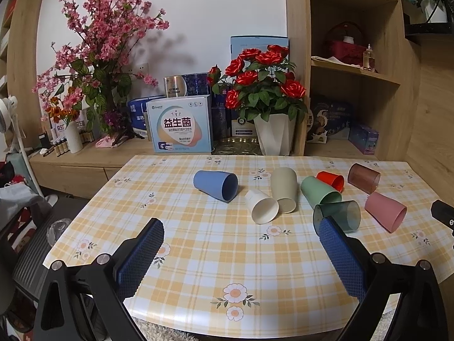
Along the camera's left-right direction, which way would the blue cup located at (x=219, y=184) have to move to get farther from the teal cup located at (x=347, y=214): left or right?
Left
On the horizontal interval spanning the centers of the blue cup located at (x=219, y=184) and the teal cup located at (x=347, y=214), which end, right or left, is the blue cup located at (x=219, y=184) at?
Left
